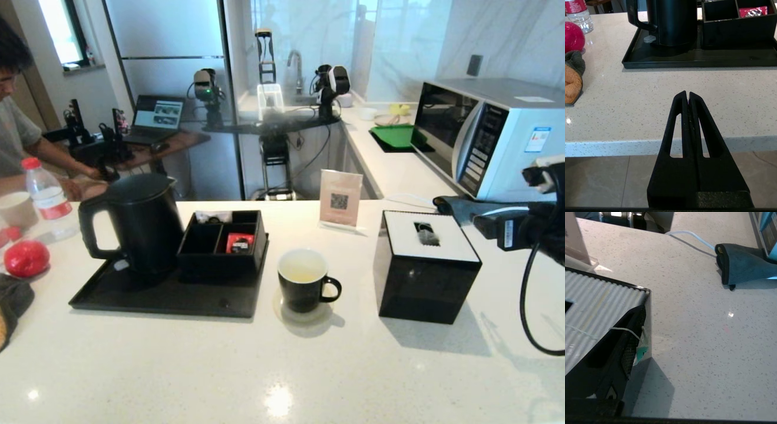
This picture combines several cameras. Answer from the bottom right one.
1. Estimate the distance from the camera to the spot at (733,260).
About 368 millimeters
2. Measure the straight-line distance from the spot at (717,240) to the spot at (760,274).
About 160 millimeters
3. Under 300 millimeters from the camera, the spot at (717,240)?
No
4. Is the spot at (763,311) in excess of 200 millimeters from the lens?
Yes
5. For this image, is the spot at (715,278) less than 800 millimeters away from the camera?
Yes
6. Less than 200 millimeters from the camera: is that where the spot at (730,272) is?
No
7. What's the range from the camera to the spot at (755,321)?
About 343 millimeters
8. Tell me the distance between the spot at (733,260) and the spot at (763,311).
About 120 millimeters
